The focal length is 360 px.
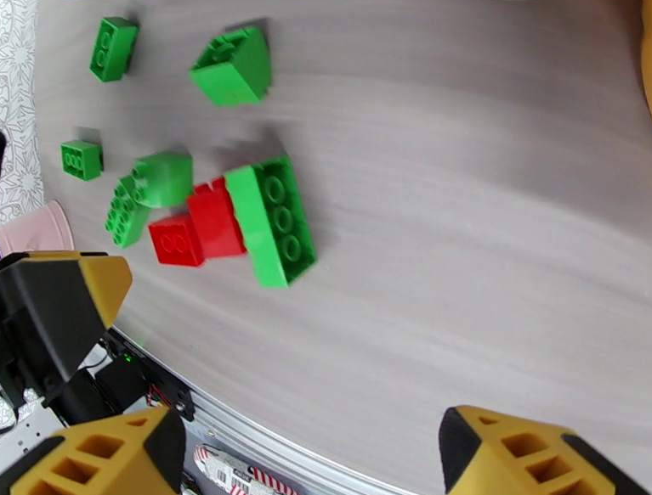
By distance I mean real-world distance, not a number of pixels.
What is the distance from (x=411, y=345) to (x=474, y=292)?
5.2 centimetres

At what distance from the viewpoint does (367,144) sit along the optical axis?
6.45 inches

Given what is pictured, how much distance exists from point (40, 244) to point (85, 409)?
0.216 meters

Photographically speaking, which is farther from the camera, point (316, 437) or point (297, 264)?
point (316, 437)

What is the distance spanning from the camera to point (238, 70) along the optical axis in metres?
0.150

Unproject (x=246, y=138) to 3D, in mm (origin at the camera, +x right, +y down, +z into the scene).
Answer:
(-45, -62, 195)

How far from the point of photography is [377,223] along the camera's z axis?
178 millimetres

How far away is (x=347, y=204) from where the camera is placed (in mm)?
181

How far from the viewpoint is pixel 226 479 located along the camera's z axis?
1.148ft

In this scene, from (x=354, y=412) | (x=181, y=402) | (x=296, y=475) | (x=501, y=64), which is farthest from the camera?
(x=181, y=402)

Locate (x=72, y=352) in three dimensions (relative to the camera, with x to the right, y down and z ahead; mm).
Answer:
(-117, 48, 127)

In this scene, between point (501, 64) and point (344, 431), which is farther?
point (344, 431)

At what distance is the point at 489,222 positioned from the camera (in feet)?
0.491

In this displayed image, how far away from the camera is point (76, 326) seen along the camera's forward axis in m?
0.130

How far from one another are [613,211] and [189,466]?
26.23 inches

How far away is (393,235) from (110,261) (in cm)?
14.3

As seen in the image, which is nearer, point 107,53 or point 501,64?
point 501,64

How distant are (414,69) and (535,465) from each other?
0.151 meters

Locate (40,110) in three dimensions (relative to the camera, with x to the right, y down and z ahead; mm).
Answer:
(-393, -192, 336)

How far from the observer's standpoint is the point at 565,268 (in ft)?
0.451

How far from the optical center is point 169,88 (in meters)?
0.209

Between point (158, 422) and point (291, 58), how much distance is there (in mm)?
168

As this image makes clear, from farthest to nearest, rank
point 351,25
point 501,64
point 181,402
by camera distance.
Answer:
point 181,402 → point 351,25 → point 501,64
